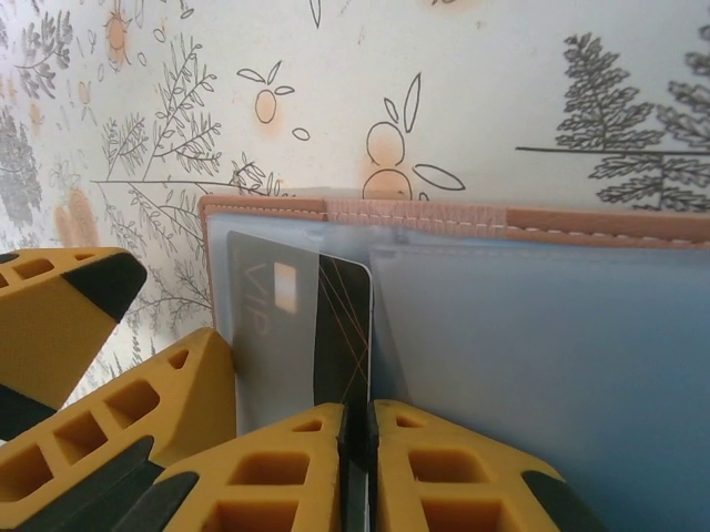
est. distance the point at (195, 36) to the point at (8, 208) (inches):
14.1
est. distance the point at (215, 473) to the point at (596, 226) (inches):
2.6
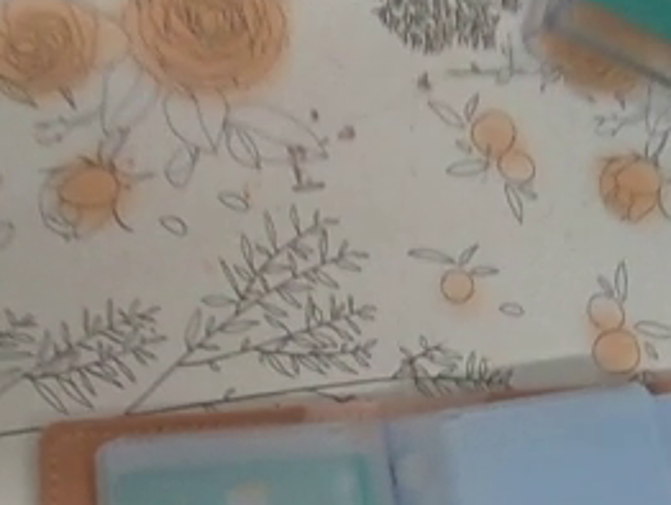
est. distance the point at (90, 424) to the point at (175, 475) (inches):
0.8
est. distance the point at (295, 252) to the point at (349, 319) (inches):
0.8
